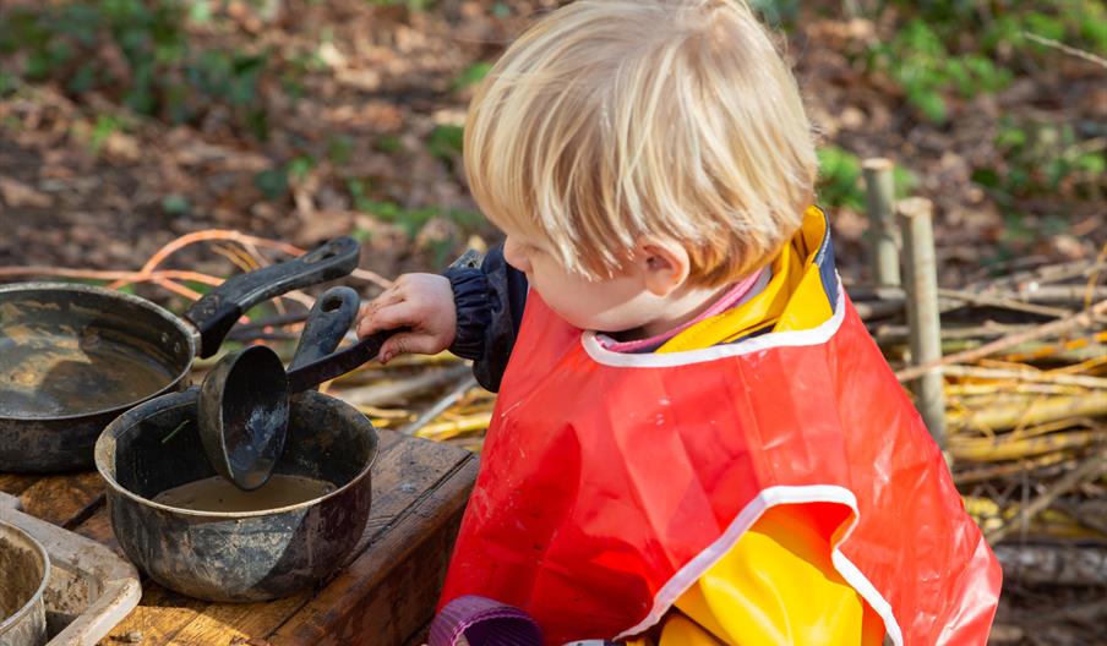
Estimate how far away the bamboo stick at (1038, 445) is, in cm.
314.3
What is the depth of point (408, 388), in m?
3.129
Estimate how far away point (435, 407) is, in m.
2.920
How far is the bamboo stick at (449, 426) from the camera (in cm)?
297.9
